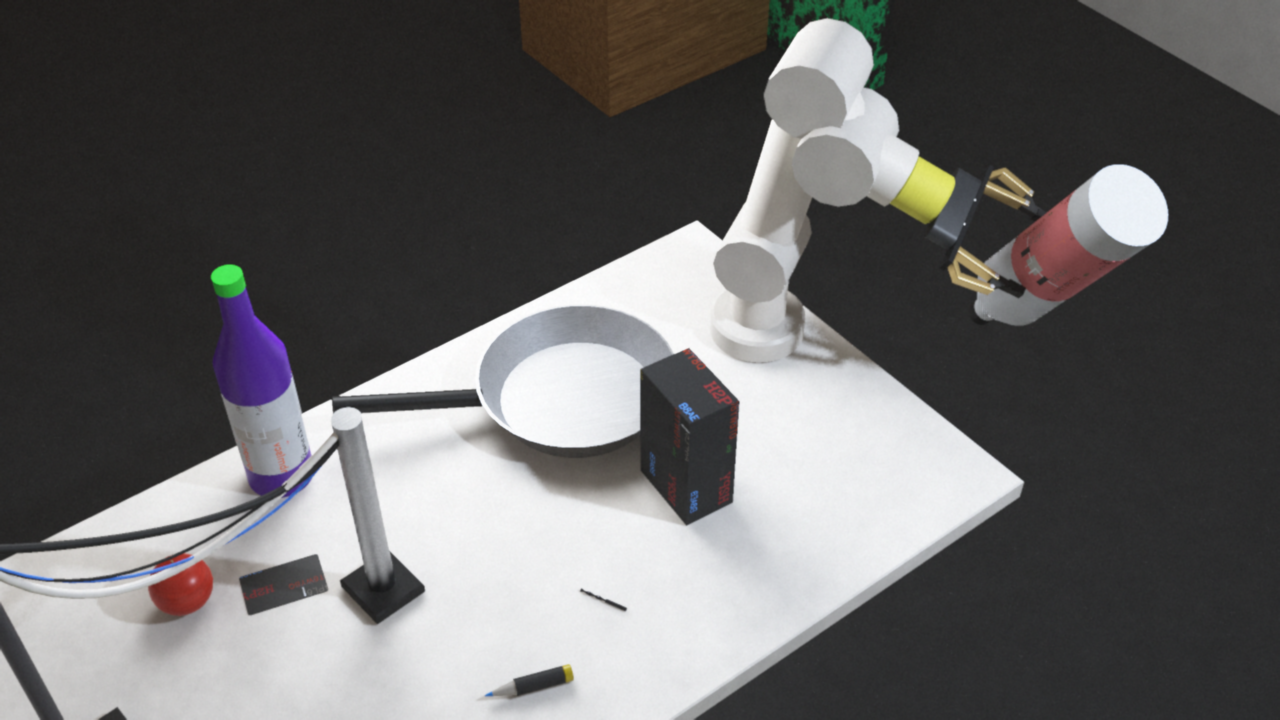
excess range of the pan seen at (552, 380) relative to the bottle seen at (1074, 245) - 0.29 metres.
camera range to the card seen at (283, 584) - 1.50 metres.
range the card seen at (283, 584) to the bottle seen at (1074, 245) - 0.90 metres.
which nearer the marker seen at (535, 681) vs the surface at (736, 377) - The marker seen at (535, 681).
the surface at (700, 335) depth - 1.78 metres.
farther of the surface at (714, 312) and the surface at (504, 209) - The surface at (504, 209).
less depth (the surface at (1010, 401) vs the surface at (755, 215)) - The surface at (755, 215).
the surface at (657, 350) z distance from camera - 1.72 metres.
